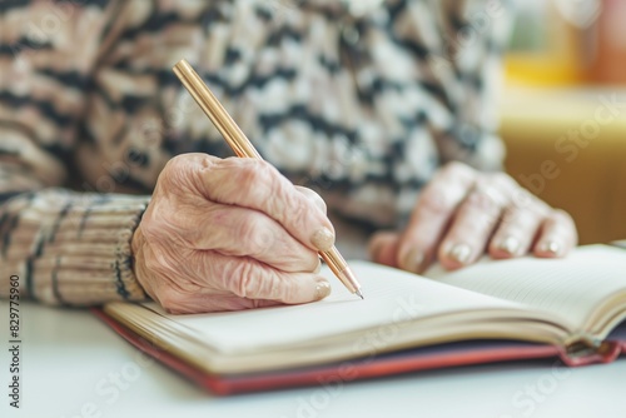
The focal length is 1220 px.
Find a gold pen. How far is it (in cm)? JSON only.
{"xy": [248, 150], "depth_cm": 51.5}
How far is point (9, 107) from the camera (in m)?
0.644
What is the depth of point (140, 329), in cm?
50.4
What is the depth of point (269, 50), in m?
0.721
